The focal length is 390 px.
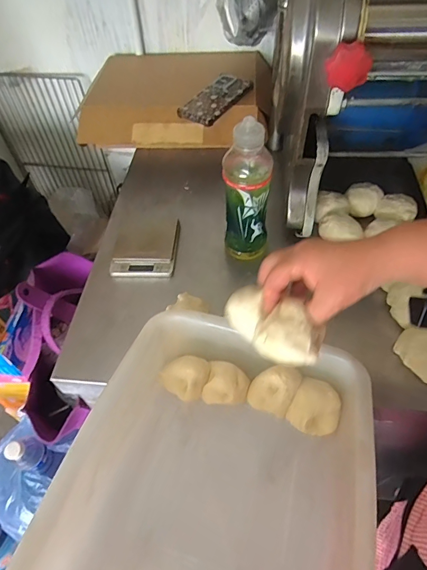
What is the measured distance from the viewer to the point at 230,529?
409 mm

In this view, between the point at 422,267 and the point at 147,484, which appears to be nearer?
the point at 422,267

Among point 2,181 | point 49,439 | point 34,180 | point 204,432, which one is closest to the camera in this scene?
point 204,432

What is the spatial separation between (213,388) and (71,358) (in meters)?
0.226

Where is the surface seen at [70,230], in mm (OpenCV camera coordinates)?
(-420, -158, 1146)

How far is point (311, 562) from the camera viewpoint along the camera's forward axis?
0.383 m

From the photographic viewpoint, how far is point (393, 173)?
76.7 cm

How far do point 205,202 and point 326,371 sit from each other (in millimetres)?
418

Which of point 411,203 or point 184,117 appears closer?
point 411,203

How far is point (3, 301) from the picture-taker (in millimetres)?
848

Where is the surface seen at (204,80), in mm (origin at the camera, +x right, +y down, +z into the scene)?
(-23, -534, 1022)

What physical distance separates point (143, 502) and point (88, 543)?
0.211 feet

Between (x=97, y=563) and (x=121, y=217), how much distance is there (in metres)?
0.533

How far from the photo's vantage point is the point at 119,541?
38.5 centimetres

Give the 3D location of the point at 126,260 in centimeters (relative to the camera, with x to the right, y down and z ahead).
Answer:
(-14.5, -4.1, 65.2)

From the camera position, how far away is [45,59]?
3.287 ft

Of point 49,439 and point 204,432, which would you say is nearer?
point 204,432

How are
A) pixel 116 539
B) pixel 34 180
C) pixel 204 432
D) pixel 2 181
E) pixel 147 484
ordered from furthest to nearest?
pixel 34 180 > pixel 2 181 > pixel 204 432 > pixel 147 484 > pixel 116 539

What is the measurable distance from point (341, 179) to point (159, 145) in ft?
1.238

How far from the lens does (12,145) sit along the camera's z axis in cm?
119.6

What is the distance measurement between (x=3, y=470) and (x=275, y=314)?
2.677ft

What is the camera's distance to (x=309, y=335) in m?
0.356

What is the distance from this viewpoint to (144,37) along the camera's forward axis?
36.28 inches
